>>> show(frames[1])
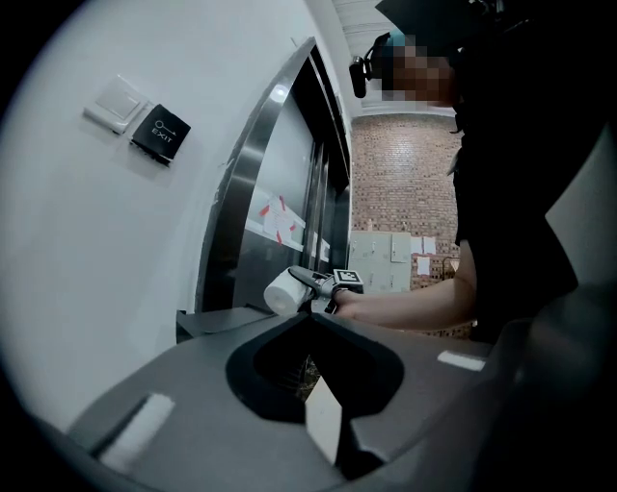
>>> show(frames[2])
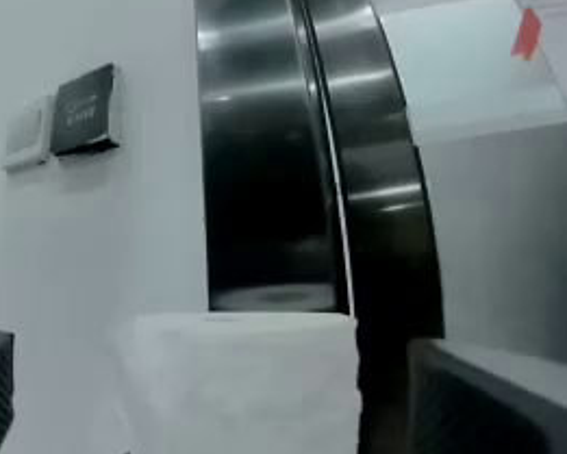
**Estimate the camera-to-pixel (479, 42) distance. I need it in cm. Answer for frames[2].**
around 39.0 cm

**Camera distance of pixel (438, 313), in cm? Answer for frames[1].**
around 17.2 cm

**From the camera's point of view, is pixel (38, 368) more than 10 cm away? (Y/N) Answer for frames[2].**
Y

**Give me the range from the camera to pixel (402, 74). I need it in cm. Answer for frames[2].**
around 40.9 cm

